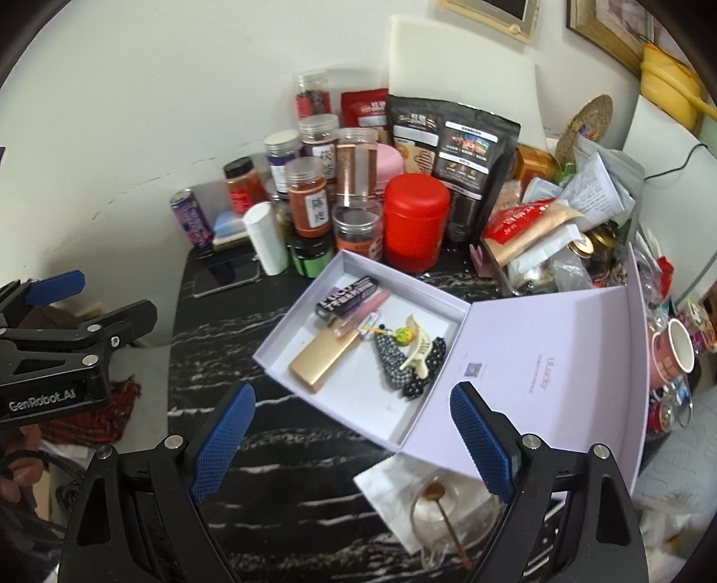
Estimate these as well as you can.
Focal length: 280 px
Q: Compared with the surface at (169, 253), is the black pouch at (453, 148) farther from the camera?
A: no
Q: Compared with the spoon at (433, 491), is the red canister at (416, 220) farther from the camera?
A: yes
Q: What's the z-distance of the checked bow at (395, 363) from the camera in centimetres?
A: Approximately 35.9 cm.
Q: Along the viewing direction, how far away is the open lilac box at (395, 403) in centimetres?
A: Looks like 35.3 cm.
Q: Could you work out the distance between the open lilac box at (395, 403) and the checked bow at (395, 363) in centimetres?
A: About 5.5 cm, straight-line.
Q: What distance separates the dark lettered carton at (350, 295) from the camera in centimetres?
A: Looks like 40.1 cm.
